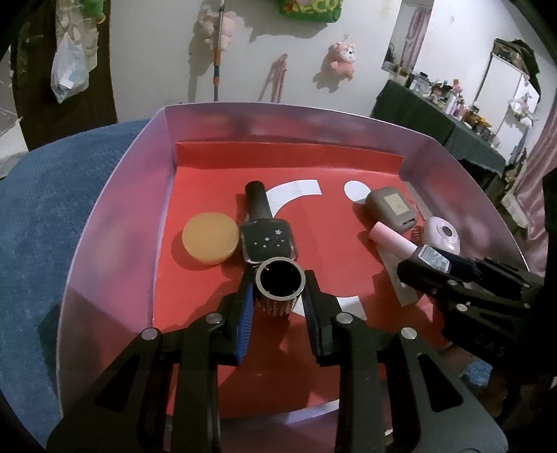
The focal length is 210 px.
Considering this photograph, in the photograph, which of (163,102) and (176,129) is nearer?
(176,129)

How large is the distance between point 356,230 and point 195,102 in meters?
1.32

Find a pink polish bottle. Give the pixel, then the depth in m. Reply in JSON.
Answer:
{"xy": [400, 244], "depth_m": 0.147}

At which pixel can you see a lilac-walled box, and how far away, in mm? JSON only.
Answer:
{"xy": [115, 227], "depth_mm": 84}

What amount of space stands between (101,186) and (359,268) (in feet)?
0.83

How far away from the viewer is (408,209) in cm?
17.7

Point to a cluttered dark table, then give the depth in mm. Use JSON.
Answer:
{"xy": [435, 115], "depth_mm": 844}

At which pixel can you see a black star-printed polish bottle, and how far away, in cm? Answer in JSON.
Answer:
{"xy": [270, 240], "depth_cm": 13.2}

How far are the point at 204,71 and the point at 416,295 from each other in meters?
1.36

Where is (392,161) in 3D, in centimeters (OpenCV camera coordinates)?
(14.1, -7.3, 22.6)

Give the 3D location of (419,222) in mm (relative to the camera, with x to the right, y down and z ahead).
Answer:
(153, 0, 194)

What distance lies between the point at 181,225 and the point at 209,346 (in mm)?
108

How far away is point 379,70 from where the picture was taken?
1.09 metres

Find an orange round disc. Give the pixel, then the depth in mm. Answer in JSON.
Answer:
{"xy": [211, 237], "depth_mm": 132}

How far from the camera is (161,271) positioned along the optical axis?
0.407ft

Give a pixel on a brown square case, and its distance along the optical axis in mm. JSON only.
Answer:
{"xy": [392, 209], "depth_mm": 173}

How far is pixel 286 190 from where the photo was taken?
19.3 centimetres

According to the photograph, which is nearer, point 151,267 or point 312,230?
point 151,267

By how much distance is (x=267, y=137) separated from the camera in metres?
0.19

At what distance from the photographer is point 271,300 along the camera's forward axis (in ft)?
0.33

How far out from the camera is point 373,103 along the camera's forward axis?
4.254 ft

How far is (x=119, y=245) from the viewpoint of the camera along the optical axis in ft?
0.28

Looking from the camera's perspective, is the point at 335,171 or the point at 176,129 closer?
the point at 176,129
